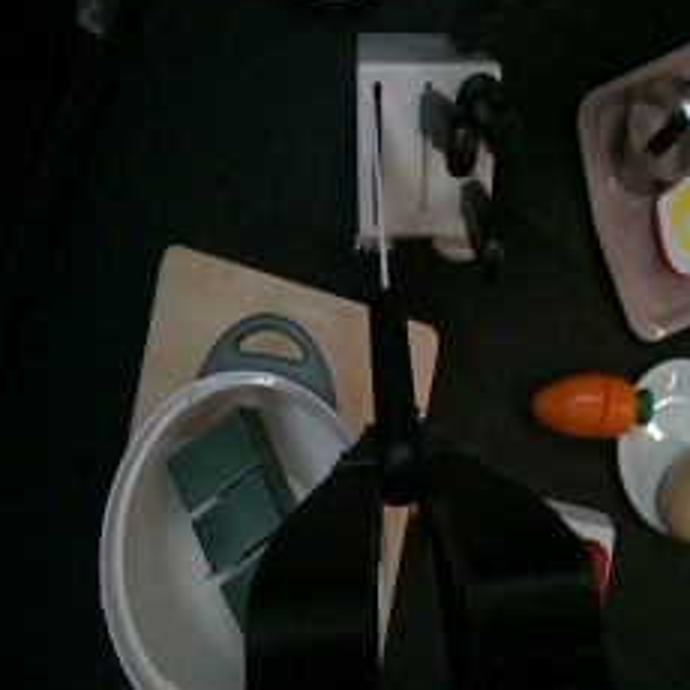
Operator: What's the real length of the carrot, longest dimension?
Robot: 81 millimetres
